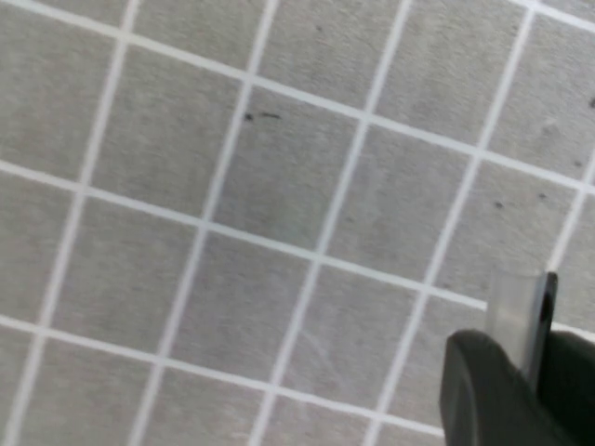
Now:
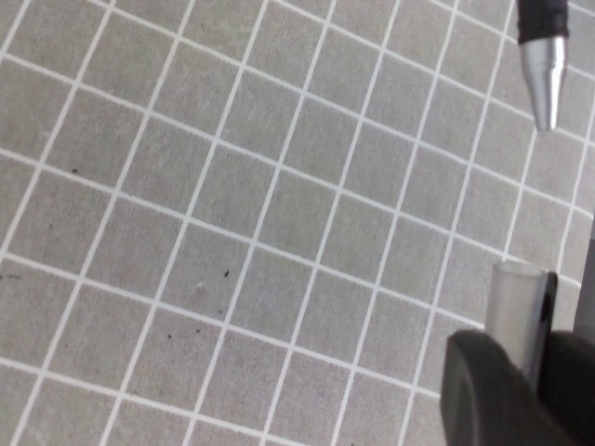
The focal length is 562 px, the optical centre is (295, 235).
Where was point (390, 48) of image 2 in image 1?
out of view
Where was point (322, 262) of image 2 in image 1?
out of view
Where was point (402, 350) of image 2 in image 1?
out of view
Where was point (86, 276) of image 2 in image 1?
[372, 111]
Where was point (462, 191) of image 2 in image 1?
out of view
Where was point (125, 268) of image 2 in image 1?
[430, 96]
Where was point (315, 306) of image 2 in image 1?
out of view
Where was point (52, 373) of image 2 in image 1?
[331, 258]
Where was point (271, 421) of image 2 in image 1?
out of view
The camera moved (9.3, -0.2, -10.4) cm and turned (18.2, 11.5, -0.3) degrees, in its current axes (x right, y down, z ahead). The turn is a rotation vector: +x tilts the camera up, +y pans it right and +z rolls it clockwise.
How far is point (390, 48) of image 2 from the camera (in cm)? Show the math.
Match in image 1: out of view, so can't triangulate
Depth ~ 35.6 cm
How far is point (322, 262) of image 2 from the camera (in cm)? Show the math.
Match in image 1: out of view, so can't triangulate
Depth ~ 32.3 cm
